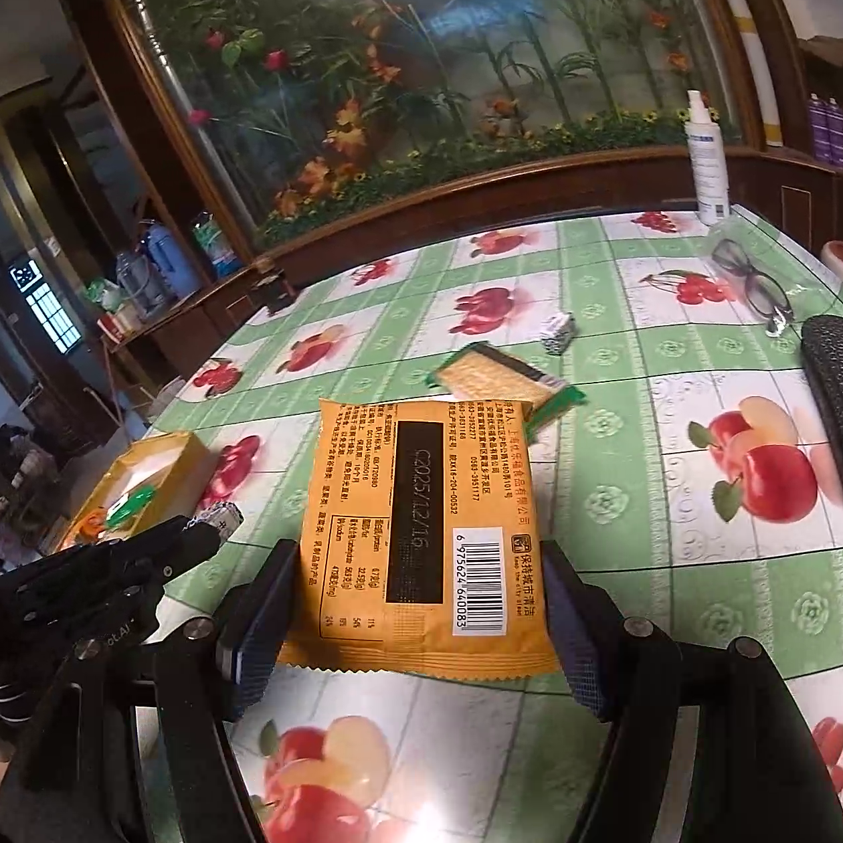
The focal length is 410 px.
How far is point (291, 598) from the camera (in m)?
0.099
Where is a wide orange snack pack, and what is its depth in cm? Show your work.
Position in the image: (419, 527)
Edges: (301, 539), (537, 540)
Span in the image = sqrt((537 - 301)^2 + (540 - 539)^2) = 236 px
True span ≈ 6.6 cm
Distance = focal length * true span / span in the image = 410 * 6.6 / 236 = 11.5 cm
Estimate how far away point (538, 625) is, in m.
0.094
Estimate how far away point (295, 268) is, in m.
1.351
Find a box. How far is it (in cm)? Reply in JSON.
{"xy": [174, 463], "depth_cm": 30.9}
